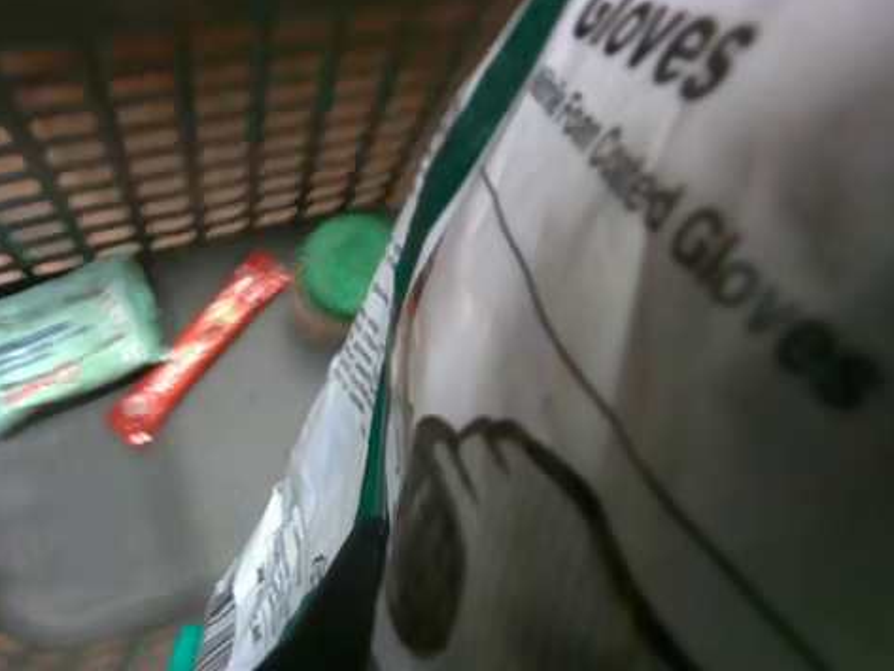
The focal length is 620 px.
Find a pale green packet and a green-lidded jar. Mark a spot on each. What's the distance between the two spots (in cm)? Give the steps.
Pale green packet: at (50, 341), depth ≈ 37.1 cm
Green-lidded jar: at (341, 265), depth ≈ 38.1 cm
Gap in the image plane ≈ 18.2 cm
Depth gap = 38.1 − 37.1 = 1.0 cm
Straight-line distance = √(gap in the image plane² + depth gap²) = √(18.2² + 1.0²) = 18.2 cm
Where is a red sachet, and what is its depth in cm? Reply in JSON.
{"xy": [197, 346], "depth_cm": 41.7}
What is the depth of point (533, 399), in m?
0.078
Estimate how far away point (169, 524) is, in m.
0.396
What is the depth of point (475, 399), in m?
0.087
